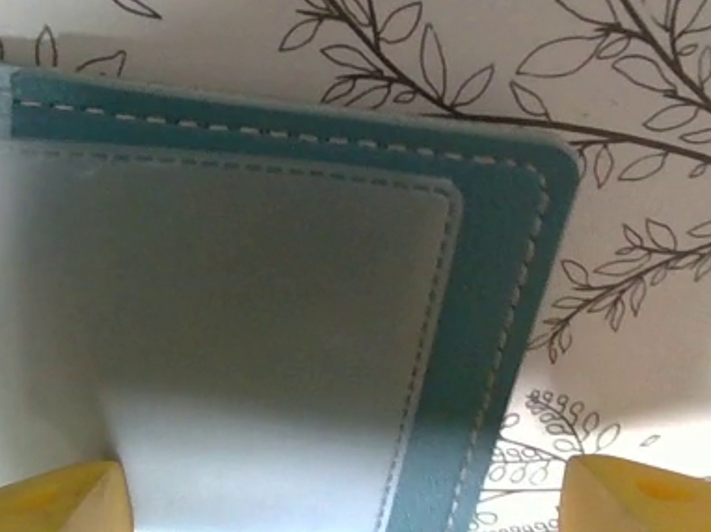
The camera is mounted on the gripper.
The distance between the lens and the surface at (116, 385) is 9.0 cm.
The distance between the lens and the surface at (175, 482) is 9.8 cm.
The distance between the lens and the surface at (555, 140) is 8.2 cm.
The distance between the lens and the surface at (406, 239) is 8.4 cm.
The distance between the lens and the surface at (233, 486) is 10.0 cm.
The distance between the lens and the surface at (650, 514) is 7.6 cm.
